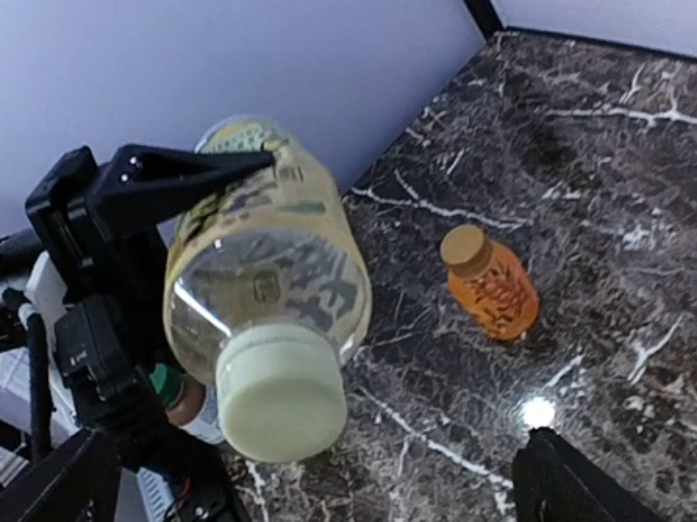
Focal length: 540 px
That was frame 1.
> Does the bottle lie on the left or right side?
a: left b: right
b: right
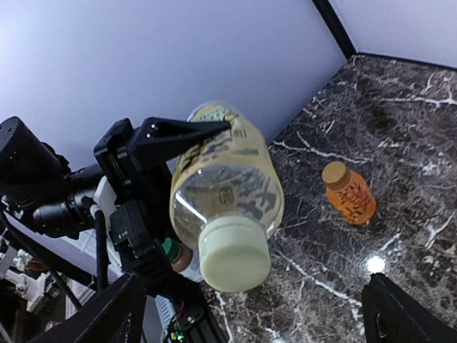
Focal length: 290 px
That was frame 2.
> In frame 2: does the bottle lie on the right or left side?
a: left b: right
b: right
